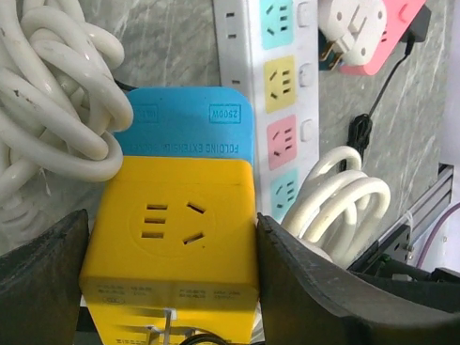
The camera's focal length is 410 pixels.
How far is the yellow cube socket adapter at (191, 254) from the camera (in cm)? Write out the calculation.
Real size: about 5.6 cm
Endpoints: (86, 254), (255, 254)
Size in pixels = 255 - 86 = 169 px
Distance from the camera = focal length * real size / size in pixels = 410 * 5.6 / 169 = 13.6 cm
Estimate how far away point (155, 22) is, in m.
0.24
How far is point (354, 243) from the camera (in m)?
0.21
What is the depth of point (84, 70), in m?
0.13
